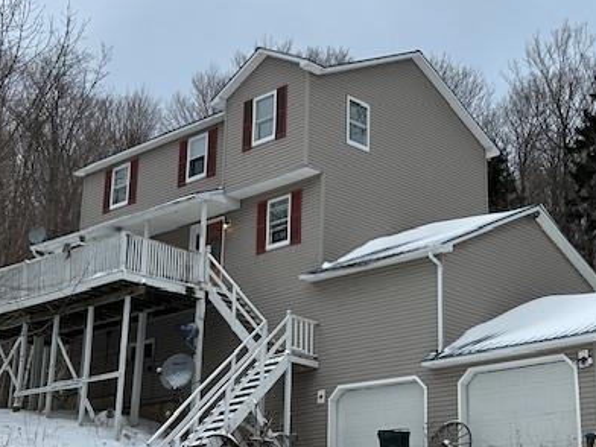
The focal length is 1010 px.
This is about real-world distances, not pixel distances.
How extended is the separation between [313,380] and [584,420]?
6.46m

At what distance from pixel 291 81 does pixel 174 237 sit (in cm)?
527

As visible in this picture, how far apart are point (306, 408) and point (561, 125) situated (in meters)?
20.5

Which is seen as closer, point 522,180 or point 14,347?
point 14,347

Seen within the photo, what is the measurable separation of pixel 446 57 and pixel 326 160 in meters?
23.3

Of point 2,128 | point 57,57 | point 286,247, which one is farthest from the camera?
point 286,247

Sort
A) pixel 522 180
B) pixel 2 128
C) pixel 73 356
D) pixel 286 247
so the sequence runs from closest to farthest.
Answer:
pixel 2 128, pixel 286 247, pixel 73 356, pixel 522 180

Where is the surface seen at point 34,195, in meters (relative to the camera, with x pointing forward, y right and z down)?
(33.97, -8.79, -0.94)

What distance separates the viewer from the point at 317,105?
23.0m

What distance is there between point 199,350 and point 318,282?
3.02 metres

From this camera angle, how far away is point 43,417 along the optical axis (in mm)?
23020

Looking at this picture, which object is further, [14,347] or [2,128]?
[14,347]

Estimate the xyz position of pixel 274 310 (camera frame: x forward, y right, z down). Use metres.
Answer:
(22.78, -0.53, 1.97)

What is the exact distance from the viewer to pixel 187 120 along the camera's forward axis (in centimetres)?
4238

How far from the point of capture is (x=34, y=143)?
28.9 metres

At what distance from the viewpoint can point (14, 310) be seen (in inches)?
966

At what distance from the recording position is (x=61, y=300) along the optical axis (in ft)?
77.2

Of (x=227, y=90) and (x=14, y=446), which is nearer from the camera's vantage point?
(x=14, y=446)

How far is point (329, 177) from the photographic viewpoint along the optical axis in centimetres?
2274

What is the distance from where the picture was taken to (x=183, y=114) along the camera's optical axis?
4336 centimetres

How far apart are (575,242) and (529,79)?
8.01m

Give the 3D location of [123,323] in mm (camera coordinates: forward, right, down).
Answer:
(21662, -3710, 2124)

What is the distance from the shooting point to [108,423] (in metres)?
22.6
